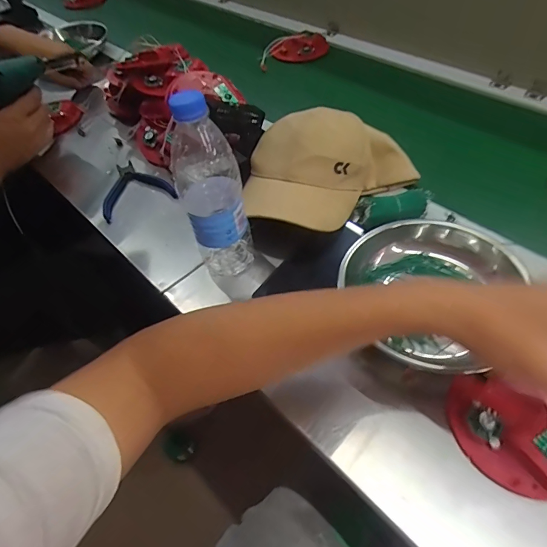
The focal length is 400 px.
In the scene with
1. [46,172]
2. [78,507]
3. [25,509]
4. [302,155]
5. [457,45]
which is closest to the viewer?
[25,509]

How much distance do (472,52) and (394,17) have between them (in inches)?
7.76

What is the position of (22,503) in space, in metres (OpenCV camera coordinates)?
(-0.125, 0.114, 0.199)

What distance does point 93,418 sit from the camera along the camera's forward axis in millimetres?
243

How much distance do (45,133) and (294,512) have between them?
67.6 centimetres

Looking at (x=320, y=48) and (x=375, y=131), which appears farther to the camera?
(x=320, y=48)

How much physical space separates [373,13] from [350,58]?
0.417 ft

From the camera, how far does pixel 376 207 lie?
484 millimetres

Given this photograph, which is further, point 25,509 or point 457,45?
point 457,45

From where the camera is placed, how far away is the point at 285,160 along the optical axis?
1.726ft

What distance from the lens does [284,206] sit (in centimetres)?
47.7

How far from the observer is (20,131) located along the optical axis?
24.23 inches

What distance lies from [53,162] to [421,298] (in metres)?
0.638

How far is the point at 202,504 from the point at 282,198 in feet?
2.434

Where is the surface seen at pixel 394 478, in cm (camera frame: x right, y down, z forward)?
(10.2, 17.3, 33.9)

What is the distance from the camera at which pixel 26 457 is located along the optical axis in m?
0.213

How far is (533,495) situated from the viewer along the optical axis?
0.321 m

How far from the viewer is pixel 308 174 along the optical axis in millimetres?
515

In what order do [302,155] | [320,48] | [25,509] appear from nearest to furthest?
[25,509], [302,155], [320,48]

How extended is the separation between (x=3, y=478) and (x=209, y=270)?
1.058ft

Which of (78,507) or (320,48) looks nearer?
(78,507)

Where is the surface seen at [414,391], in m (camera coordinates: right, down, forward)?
(0.154, 0.130, 0.441)

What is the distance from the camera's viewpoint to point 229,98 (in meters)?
0.597
